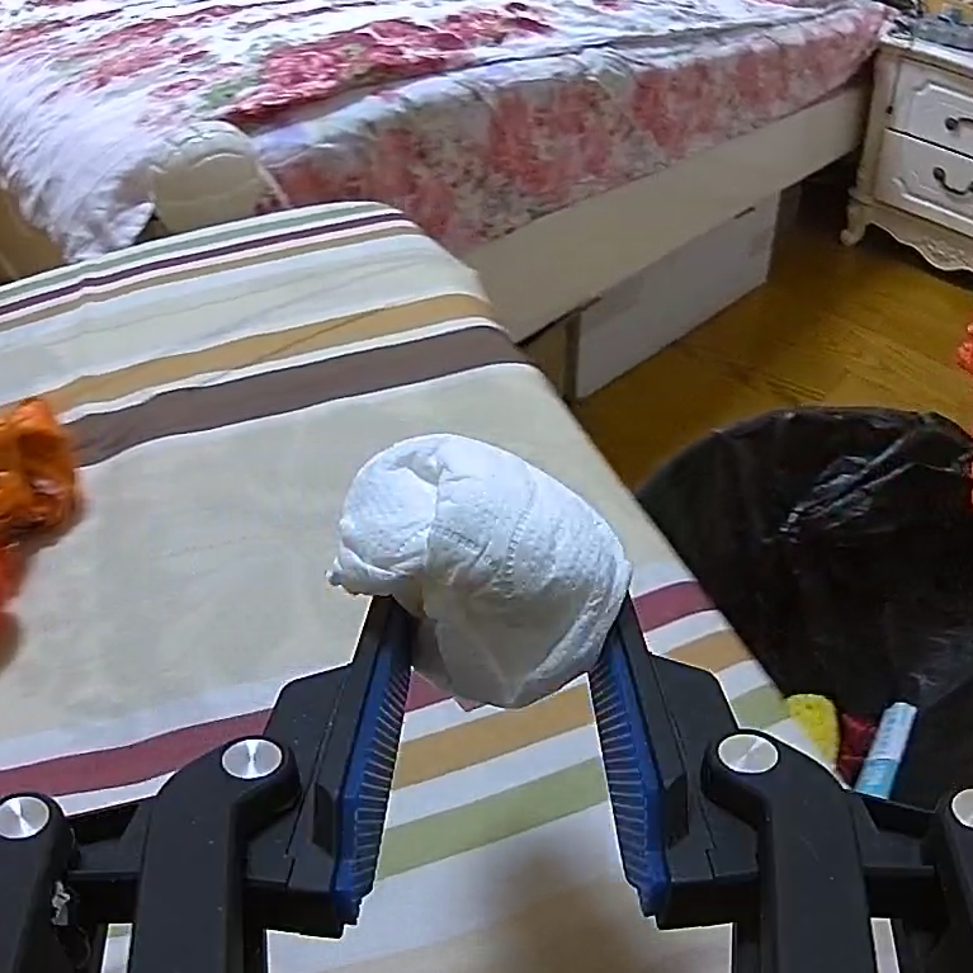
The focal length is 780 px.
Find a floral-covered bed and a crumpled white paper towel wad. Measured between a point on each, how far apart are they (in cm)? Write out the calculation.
Floral-covered bed: pixel (410, 71), depth ≈ 74.5 cm
Crumpled white paper towel wad: pixel (486, 566), depth ≈ 10.4 cm
Difference in the image plane ≈ 38.8 cm
Depth difference = 74.5 − 10.4 = 64.1 cm
Straight-line distance = √(difference in the image plane² + depth difference²) = √(38.8² + 64.1²) = 74.9 cm
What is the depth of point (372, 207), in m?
0.442
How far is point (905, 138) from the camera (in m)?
1.551
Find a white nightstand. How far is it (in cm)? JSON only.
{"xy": [969, 154], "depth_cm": 145.4}
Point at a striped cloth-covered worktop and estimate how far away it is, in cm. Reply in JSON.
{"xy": [183, 377], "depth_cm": 30.2}
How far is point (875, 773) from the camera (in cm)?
32.1
